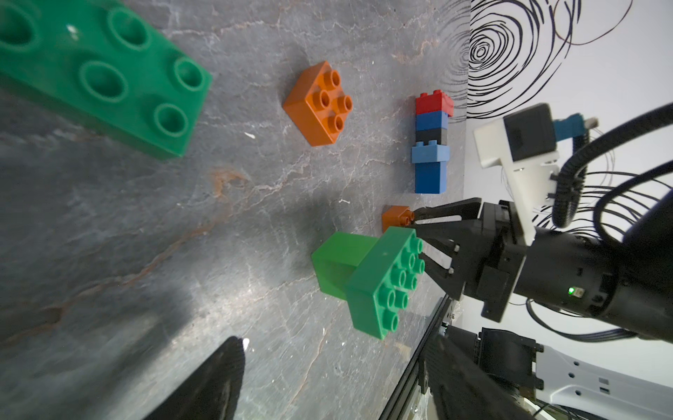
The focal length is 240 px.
**Work out how far the surface at (295,197) is from the camera's viewpoint.**
Approx. 14.8 cm.

**Work out how far the surface at (556,179) is from the camera's viewpoint.**
Approx. 16.8 cm.

**Work out how far the surface at (194,82) is from the camera's viewpoint.**
Approx. 8.0 cm.

**Work out how far the surface at (201,160) is from the camera's viewpoint.**
Approx. 10.3 cm.

